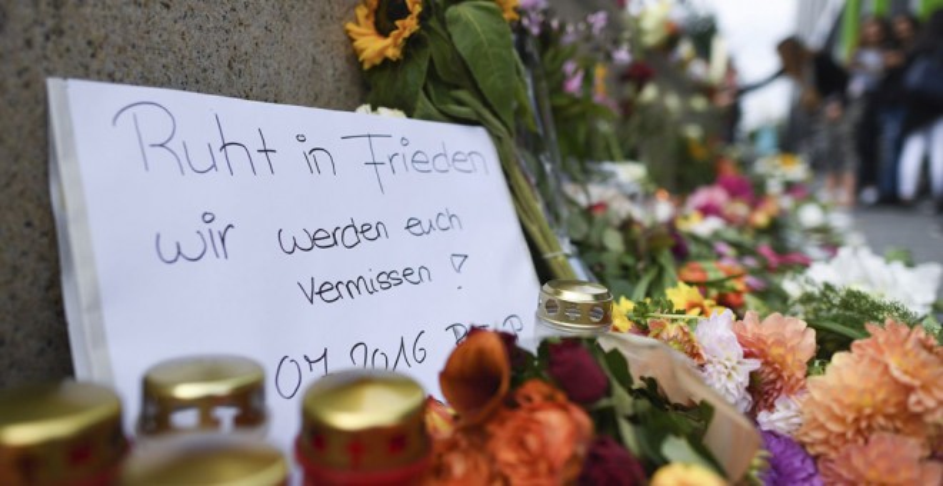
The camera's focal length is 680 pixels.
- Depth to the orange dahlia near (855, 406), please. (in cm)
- Roughly 47.2 cm
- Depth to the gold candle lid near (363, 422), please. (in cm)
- Roughly 34.3 cm
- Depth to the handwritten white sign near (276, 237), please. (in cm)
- Roughly 57.9 cm
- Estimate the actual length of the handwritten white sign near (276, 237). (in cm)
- Roughly 40.7 cm
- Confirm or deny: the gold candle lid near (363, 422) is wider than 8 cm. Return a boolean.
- False
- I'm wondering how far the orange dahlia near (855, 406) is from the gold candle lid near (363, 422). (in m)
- Roughly 0.346 m
